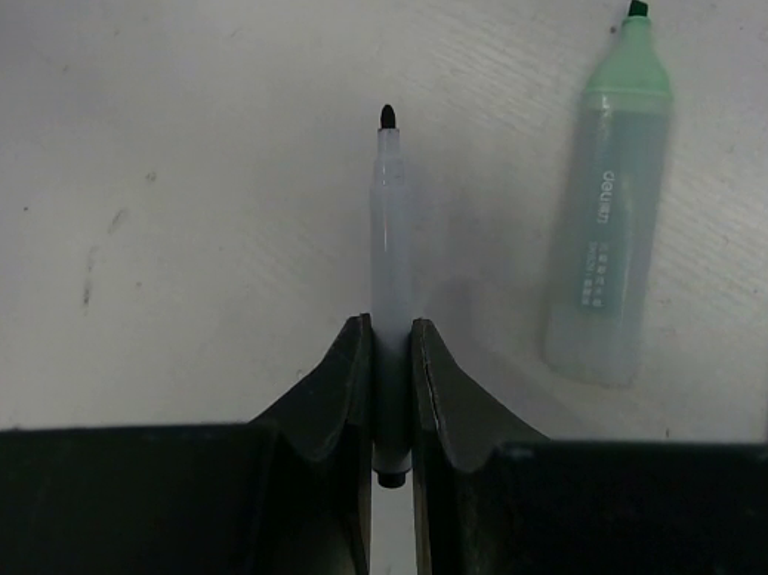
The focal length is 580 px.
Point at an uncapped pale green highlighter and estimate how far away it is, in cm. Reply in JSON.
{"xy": [608, 234], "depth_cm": 15.2}
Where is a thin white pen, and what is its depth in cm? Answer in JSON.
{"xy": [386, 213], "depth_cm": 12.0}
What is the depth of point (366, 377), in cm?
11.0
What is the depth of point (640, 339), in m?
0.161
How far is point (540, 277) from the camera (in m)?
0.169
